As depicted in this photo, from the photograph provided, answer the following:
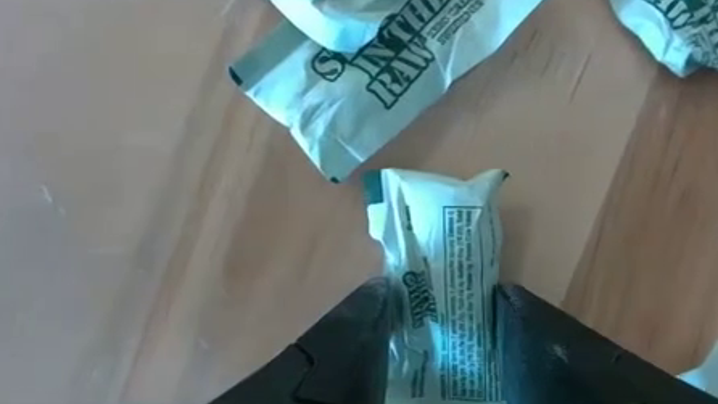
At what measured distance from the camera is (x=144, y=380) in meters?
0.11

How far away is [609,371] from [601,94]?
6.7 centimetres

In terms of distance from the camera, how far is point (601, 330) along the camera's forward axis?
0.362 ft

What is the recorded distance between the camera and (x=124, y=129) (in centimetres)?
10.5

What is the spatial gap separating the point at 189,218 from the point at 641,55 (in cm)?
10.2

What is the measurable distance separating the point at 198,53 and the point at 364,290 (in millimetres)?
57

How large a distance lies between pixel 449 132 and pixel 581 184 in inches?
1.23

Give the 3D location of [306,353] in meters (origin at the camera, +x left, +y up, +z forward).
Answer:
(0.007, -0.021, 0.073)

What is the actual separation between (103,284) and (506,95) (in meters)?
0.09

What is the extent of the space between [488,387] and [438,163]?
0.155 feet

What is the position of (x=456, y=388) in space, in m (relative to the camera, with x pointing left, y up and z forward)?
(-0.020, -0.039, 0.105)

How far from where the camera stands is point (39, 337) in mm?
105

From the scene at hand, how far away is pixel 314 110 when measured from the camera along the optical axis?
0.10m

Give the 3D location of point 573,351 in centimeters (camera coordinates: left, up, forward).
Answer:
(-3.1, -2.1, 7.1)

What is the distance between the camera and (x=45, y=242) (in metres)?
0.10

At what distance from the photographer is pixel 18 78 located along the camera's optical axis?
0.342 feet

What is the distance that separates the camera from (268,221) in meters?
0.11

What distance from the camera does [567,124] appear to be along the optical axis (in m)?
0.11
